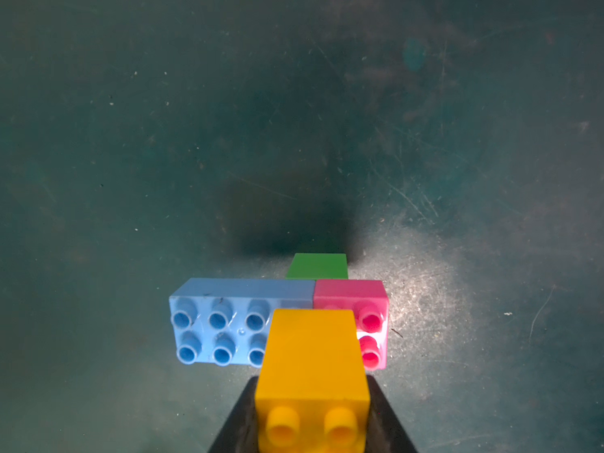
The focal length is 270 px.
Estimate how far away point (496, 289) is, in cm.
16.7
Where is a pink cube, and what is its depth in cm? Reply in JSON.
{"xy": [361, 295], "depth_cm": 11.5}
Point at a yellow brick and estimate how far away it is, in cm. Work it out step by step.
Location: (312, 399)
Endpoints: (255, 397), (369, 397)
Size in pixels = 369 − 255 = 114 px
True size ≈ 3.1 cm
Depth = focal length × true size ÷ size in pixels = 270 × 3.1 ÷ 114 = 7.3 cm
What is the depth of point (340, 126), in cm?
15.6
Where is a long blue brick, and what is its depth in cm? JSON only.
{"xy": [221, 309], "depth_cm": 11.9}
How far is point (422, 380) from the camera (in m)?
0.185
